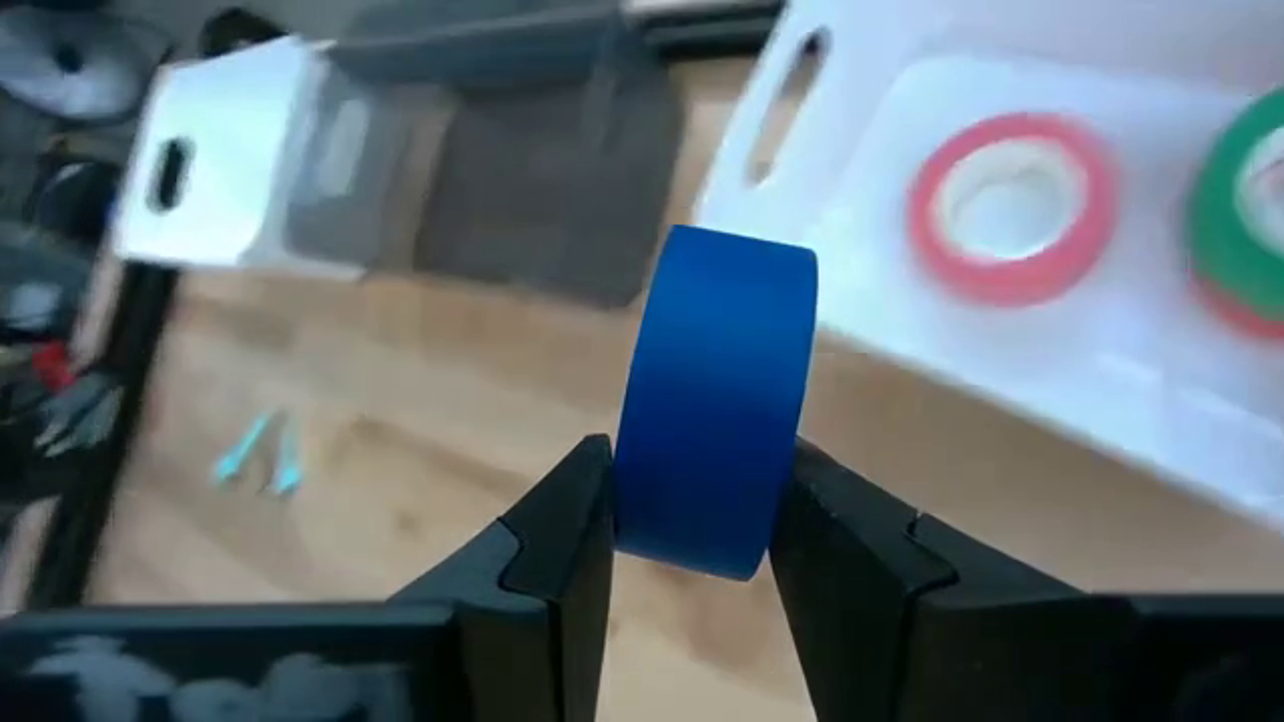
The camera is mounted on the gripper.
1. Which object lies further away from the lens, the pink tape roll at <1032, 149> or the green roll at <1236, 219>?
The pink tape roll
